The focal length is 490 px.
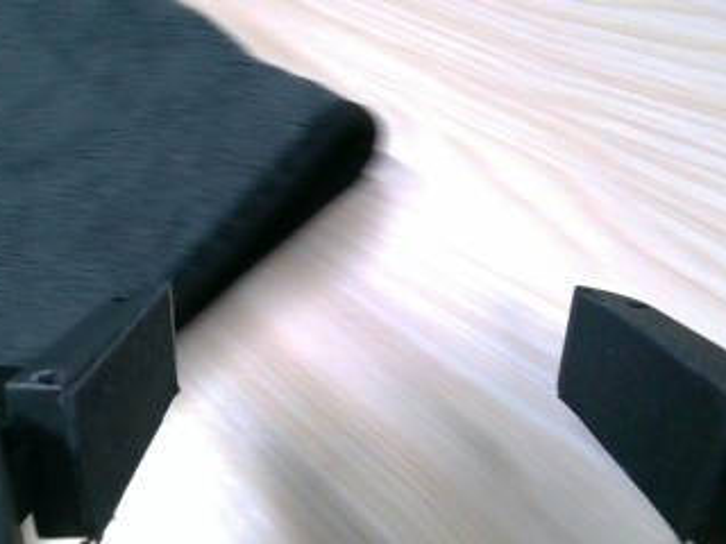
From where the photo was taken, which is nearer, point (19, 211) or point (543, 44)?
point (19, 211)

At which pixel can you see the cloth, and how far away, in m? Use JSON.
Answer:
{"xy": [66, 171], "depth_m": 0.168}

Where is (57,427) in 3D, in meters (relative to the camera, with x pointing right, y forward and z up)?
(-0.038, 0.058, -0.019)

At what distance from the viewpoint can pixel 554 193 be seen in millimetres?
164

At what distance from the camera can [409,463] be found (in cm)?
12.2

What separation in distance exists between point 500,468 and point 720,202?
10.8cm

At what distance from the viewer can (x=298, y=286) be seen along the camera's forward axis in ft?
0.492

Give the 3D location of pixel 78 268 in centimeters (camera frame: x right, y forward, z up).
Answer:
(-9.1, 14.9, 0.1)

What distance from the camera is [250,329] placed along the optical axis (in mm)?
143

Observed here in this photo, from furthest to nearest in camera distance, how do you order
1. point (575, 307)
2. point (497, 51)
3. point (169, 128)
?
point (497, 51), point (169, 128), point (575, 307)

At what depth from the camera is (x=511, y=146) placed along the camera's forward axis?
6.91 inches

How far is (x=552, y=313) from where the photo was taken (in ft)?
0.466

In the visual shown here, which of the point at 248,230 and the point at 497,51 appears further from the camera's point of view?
the point at 497,51

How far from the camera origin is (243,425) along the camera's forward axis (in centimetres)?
12.8

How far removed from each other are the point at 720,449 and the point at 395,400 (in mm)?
74

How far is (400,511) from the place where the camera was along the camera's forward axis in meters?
0.116

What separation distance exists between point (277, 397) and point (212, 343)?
0.027 meters

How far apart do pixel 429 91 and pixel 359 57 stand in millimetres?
37
